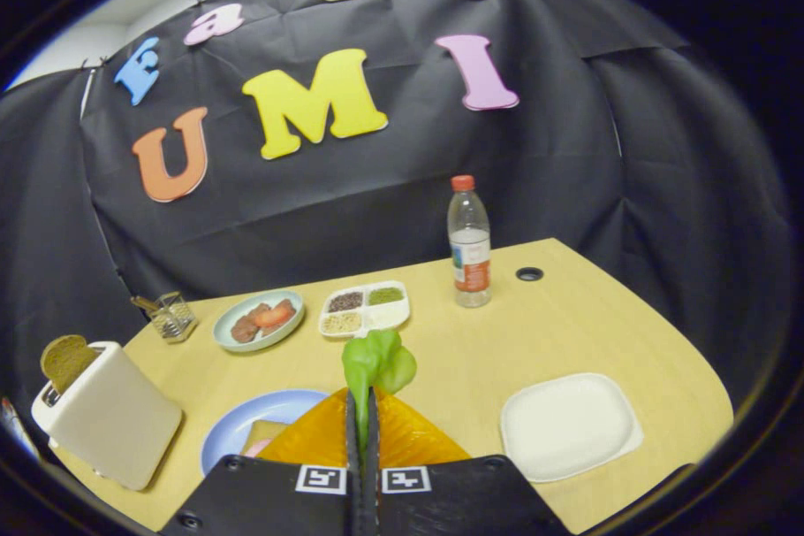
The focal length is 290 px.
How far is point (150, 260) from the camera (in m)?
0.794
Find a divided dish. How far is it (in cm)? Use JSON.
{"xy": [366, 308], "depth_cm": 51.0}
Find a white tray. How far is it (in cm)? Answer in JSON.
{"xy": [567, 425], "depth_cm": 18.4}
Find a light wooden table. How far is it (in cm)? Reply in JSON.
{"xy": [507, 349], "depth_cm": 33.5}
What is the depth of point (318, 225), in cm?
77.7
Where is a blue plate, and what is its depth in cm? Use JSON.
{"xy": [242, 425], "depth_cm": 27.0}
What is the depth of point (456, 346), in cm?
37.4
